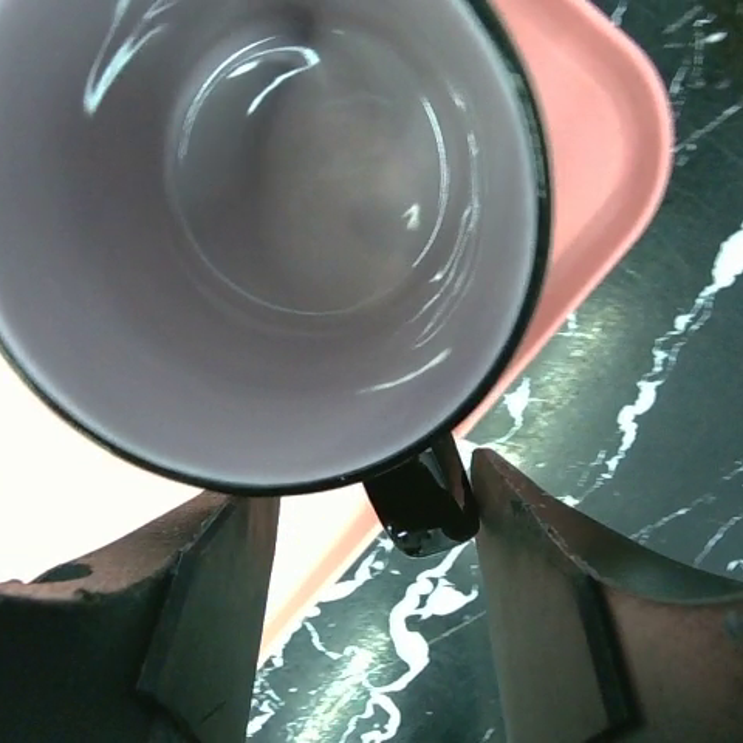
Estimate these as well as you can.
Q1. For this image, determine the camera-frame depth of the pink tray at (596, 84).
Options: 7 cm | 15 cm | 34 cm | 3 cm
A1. 15 cm

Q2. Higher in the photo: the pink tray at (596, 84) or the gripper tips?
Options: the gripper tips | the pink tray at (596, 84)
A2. the pink tray at (596, 84)

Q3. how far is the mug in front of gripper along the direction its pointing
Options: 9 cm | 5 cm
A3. 5 cm

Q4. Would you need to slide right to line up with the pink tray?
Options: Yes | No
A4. Yes

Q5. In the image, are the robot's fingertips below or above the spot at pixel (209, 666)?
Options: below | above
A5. above

